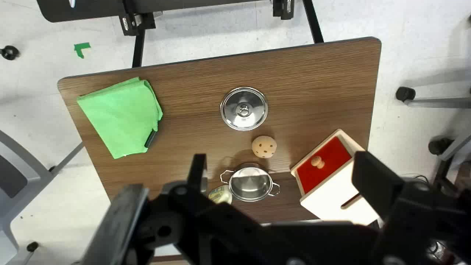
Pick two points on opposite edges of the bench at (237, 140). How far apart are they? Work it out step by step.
Actual size: about 62.5 cm
Edges: (91, 160), (371, 123)
Apparent size = sqrt((371 - 91)^2 + (160 - 123)^2) = 282 px
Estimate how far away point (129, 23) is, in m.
0.440
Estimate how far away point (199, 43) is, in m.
1.176
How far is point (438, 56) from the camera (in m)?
1.181
